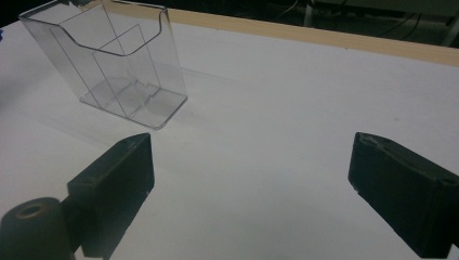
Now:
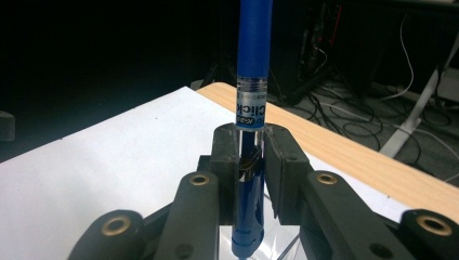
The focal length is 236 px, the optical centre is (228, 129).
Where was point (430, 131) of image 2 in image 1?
hidden
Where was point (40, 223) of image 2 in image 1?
out of view
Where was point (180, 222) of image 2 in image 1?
on the gripper
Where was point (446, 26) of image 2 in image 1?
out of view
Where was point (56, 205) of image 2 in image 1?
out of view
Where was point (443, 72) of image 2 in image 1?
out of view
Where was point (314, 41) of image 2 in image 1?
out of view
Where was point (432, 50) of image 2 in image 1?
out of view
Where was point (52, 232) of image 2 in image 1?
out of view
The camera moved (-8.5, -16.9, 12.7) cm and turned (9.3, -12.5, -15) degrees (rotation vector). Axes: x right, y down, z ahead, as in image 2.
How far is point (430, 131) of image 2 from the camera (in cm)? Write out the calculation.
In image 1: hidden, so can't triangulate
Depth ≈ 137.4 cm
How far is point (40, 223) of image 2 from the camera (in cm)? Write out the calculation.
In image 1: out of view, so can't triangulate
Depth ≈ 25.5 cm
